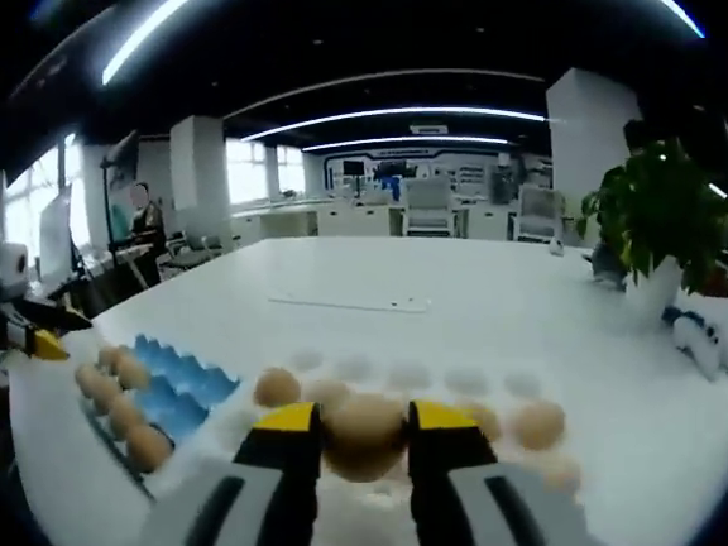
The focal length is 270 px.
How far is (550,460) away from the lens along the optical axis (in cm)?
10.6

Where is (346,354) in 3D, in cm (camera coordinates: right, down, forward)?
(-1.8, 8.4, 26.5)

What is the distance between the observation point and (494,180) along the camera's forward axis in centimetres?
279.6

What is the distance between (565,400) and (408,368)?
17.1 centimetres

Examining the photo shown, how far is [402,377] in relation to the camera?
0.225 m

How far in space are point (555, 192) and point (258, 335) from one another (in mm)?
2861

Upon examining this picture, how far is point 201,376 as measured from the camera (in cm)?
23.3

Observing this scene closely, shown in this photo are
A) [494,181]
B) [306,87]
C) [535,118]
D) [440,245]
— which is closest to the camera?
[440,245]

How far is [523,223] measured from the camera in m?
2.218

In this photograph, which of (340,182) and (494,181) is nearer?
(494,181)

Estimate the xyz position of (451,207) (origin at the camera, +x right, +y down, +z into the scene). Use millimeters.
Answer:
(834, -623, 2382)

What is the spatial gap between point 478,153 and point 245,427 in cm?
708.7

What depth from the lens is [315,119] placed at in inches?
183.73

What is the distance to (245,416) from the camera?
0.573 ft

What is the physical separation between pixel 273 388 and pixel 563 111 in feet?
12.676

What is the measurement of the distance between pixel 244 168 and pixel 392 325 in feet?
19.883

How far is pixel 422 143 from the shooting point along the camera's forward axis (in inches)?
237.11

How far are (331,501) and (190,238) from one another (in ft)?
9.606

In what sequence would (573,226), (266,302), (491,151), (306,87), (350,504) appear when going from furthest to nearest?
1. (491,151)
2. (306,87)
3. (573,226)
4. (266,302)
5. (350,504)

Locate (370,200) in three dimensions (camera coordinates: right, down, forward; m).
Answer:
(0.072, -0.763, 2.718)

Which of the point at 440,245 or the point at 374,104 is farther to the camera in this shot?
the point at 374,104

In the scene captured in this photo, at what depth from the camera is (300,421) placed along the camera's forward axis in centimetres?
8.4

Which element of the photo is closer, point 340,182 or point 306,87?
point 306,87
